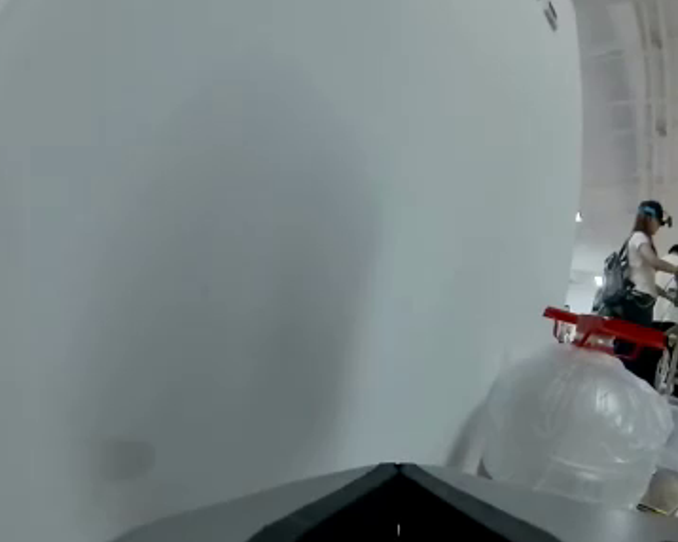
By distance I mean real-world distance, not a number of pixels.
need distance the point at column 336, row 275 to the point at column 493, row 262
roughly 30.8 centimeters

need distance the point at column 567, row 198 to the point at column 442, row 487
roughly 94.5 centimeters

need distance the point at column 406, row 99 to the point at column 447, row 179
roughly 10.8 centimeters

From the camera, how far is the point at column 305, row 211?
roughly 23.6 centimeters

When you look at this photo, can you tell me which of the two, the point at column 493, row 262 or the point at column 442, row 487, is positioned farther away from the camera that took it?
the point at column 493, row 262

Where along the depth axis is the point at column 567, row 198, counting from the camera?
roughly 69.5 centimeters

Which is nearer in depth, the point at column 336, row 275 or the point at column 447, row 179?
the point at column 336, row 275

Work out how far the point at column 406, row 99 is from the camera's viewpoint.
roughly 29.4 centimeters

